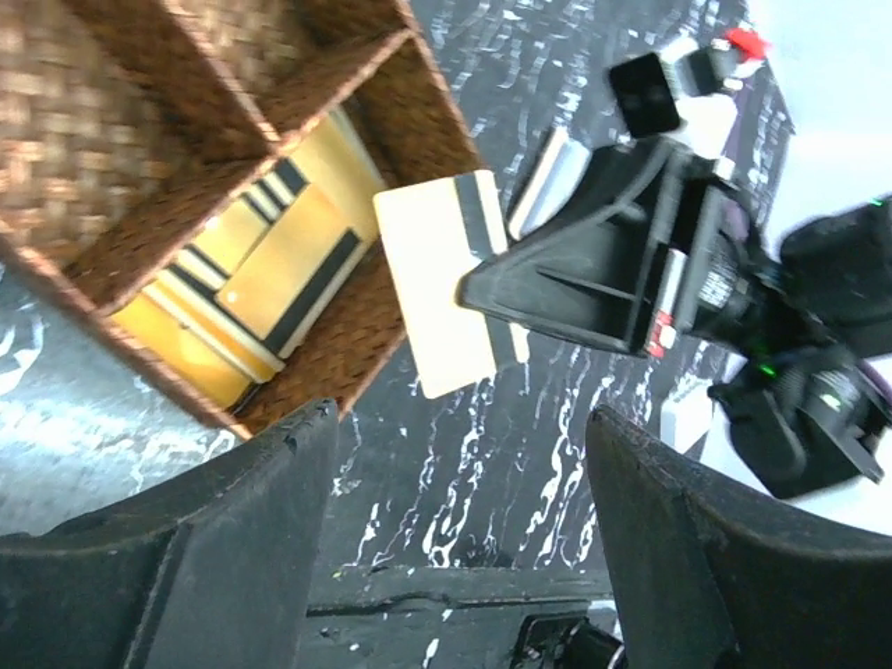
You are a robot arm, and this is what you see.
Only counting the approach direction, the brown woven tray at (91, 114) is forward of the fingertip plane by 155 mm.
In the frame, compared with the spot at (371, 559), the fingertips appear higher.
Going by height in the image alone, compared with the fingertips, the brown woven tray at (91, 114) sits higher.
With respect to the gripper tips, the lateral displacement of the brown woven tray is 159 mm to the left.
